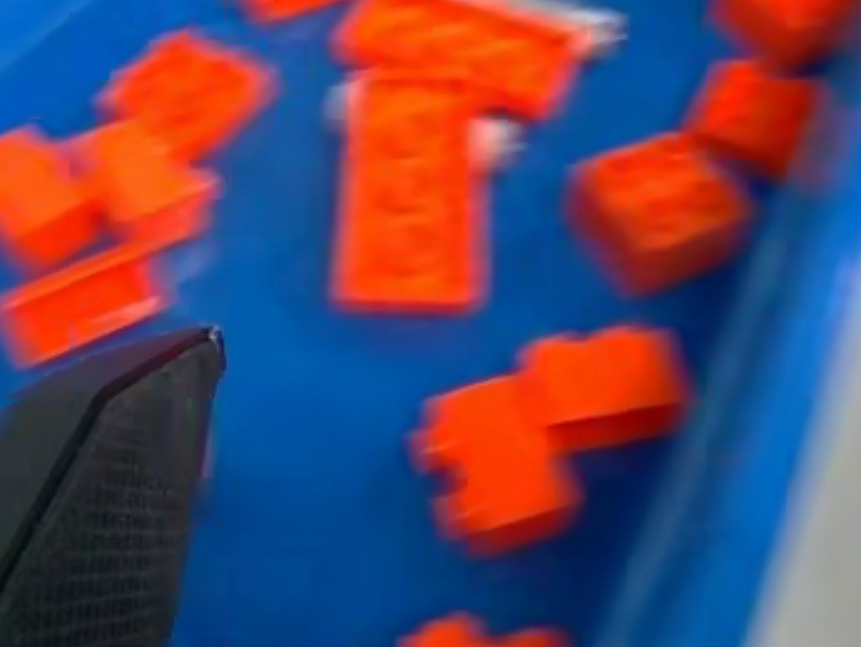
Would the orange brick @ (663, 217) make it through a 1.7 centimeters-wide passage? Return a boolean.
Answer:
false
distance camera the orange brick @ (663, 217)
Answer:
Maybe 8.7 inches.
